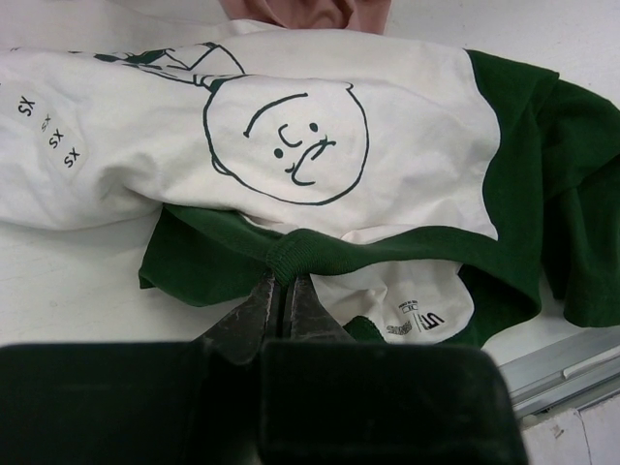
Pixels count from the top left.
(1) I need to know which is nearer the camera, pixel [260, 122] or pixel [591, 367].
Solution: pixel [260, 122]
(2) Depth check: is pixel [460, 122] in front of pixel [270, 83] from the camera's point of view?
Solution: No.
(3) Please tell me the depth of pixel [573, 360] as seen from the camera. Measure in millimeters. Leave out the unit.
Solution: 280
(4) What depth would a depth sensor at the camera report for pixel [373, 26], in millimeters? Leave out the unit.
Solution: 297
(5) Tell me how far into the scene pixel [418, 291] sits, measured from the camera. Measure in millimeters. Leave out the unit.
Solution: 234
